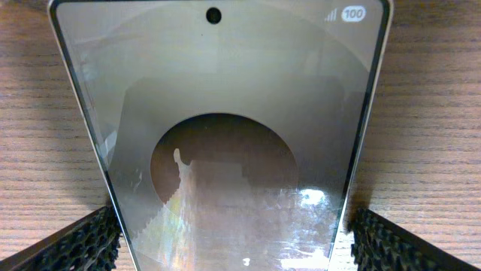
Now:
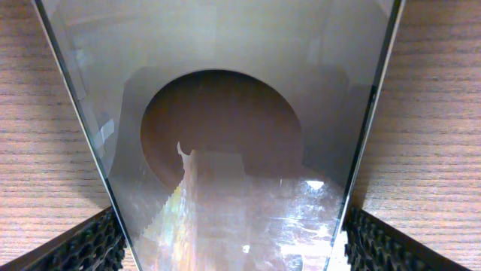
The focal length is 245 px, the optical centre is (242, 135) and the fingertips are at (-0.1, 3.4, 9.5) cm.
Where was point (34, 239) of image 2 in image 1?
[24, 241]
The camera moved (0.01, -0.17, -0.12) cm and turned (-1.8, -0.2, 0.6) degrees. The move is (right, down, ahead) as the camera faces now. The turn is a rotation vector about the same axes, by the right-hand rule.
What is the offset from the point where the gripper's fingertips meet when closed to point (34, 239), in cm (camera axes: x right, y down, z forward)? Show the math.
Same point in image 1: (24, 241)
Lens distortion: small
With the camera's turn undone = (24, 241) rotated by (1.8, 0.2, -0.6) degrees = (29, 234)
Shift in x = 29 - 34 = -5 px, too small to triangulate
Depth ≈ 10.4 cm
Right of the camera ≈ -9.0 cm
Down from the camera ≈ 4.5 cm
From the fingertips = (right, down, depth) - fingertips = (-9.0, 4.5, 10.4) - (-0.1, 3.4, 9.5) = (-8.9, 1.1, 0.9) cm
Between the fingers? no
